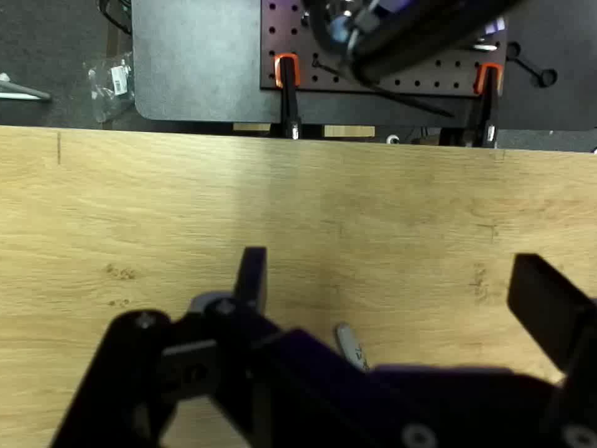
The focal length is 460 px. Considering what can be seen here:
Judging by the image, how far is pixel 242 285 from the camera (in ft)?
0.425

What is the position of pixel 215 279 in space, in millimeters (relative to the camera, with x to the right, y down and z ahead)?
(-73, 49, 402)

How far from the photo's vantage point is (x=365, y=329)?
0.435 m

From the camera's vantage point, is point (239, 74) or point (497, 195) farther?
point (239, 74)

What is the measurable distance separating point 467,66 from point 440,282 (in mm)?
291

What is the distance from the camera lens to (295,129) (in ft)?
1.714

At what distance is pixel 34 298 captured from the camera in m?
0.379

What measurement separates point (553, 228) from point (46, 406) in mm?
497

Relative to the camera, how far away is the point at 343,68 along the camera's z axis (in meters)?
0.542

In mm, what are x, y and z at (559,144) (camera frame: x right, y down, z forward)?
(744, -228, 1309)

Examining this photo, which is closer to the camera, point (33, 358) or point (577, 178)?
point (33, 358)

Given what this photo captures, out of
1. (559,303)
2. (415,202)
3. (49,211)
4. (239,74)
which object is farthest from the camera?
(239,74)

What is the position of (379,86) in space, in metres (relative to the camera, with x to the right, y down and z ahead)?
(0.098, -0.169, 0.560)

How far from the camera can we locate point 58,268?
0.379 meters

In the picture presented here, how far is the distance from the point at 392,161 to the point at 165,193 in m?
0.201

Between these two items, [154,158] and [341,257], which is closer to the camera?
[154,158]

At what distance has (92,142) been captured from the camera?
367 millimetres

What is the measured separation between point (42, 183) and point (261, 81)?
10.79 inches

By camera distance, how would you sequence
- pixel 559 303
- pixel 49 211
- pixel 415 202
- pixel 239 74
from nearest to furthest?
pixel 559 303 → pixel 49 211 → pixel 415 202 → pixel 239 74

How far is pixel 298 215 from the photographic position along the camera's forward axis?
0.406 m

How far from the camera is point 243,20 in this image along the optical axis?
0.530 metres

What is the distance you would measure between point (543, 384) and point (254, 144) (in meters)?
0.325

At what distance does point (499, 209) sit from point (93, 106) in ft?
3.750
